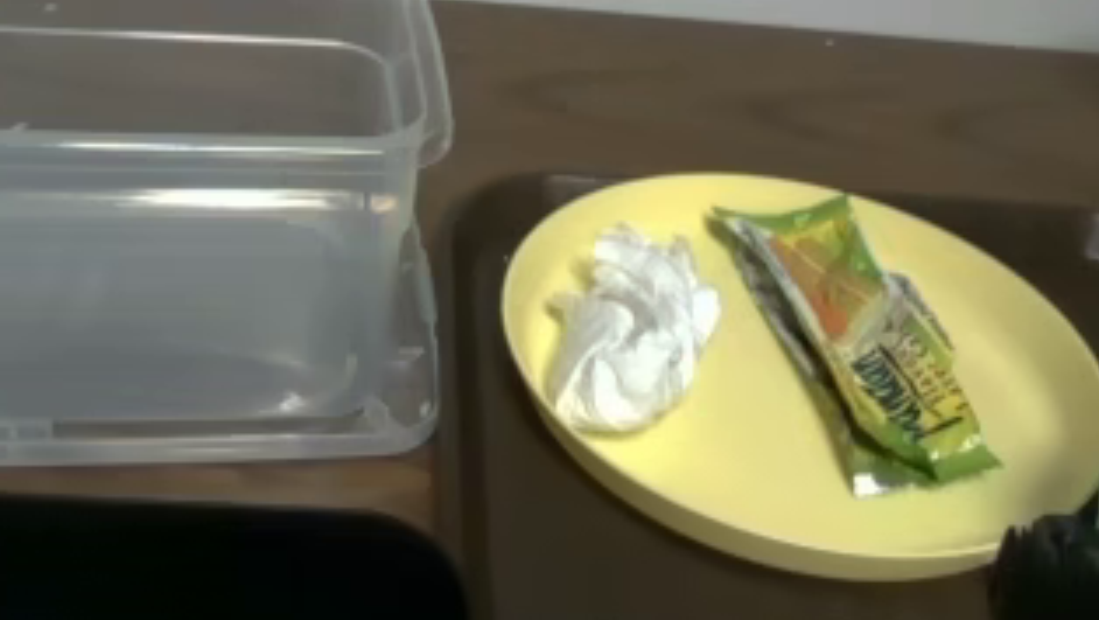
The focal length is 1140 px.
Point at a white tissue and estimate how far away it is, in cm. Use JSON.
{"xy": [645, 313], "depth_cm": 34.9}
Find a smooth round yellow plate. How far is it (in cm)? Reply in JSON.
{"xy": [729, 474], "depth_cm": 32.1}
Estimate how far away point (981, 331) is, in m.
0.377
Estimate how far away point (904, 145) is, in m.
0.512
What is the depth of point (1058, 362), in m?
0.355
